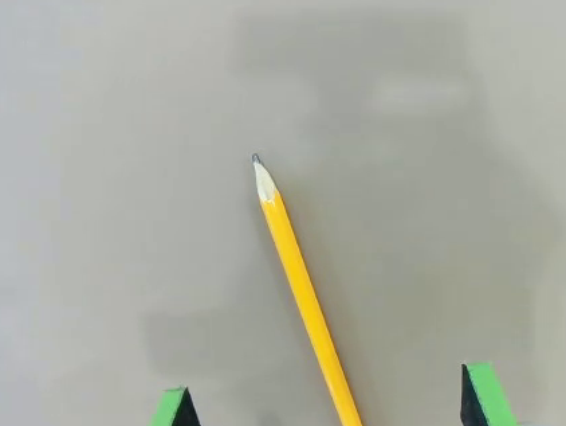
The spot at (136, 194) and the spot at (491, 62): which one is nearer to the camera?
a. the spot at (491, 62)
b. the spot at (136, 194)
Answer:
a. the spot at (491, 62)
From the camera's point of view, is the spot at (531, 55) or the spot at (153, 30) farther away?
a. the spot at (153, 30)
b. the spot at (531, 55)
Answer:
a. the spot at (153, 30)
Tell me how far into the scene the spot at (374, 2) sits, measured from the camera.
a. 157 mm
b. 274 mm
c. 476 mm
Answer:
a. 157 mm
Measure the spot at (491, 62) to the spot at (136, 194), straight line.
a. 142 mm
b. 73 mm
c. 275 mm
d. 533 mm
Answer:
a. 142 mm
Distance from the spot at (374, 2) to the spot at (180, 148)?
a. 12 mm
b. 89 mm
c. 23 mm
d. 45 mm
Answer:
b. 89 mm
Check whether the distance from the camera to the spot at (180, 148) is below 300 mm.
a. Yes
b. No
Answer:
a. Yes
Estimate how far from the lens the spot at (397, 249) is.
a. 106 mm
b. 173 mm
Answer:
b. 173 mm
Estimate the distance that separates the spot at (153, 30) and the spot at (531, 55).
a. 139 mm
b. 91 mm
c. 213 mm
Answer:
a. 139 mm
